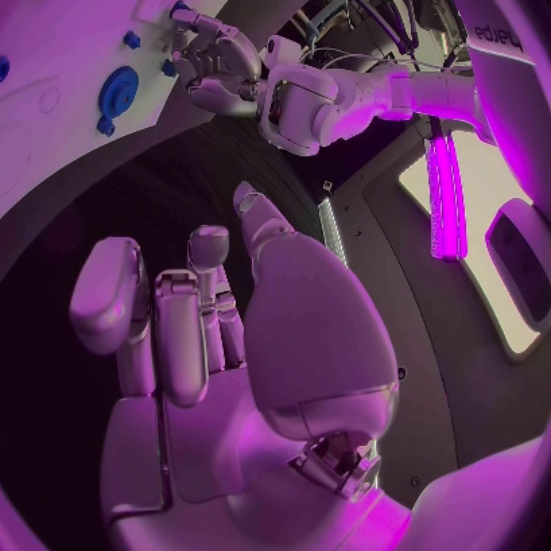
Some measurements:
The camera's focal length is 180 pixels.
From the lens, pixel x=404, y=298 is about 4.7 feet away.
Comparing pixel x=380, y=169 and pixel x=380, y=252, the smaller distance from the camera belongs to pixel x=380, y=252.
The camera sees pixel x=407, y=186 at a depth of 5.9 feet.
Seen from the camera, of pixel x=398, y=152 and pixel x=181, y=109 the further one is pixel x=398, y=152.
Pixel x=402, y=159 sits 6.7 feet from the camera.
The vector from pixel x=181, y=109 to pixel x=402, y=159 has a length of 9.3 feet.
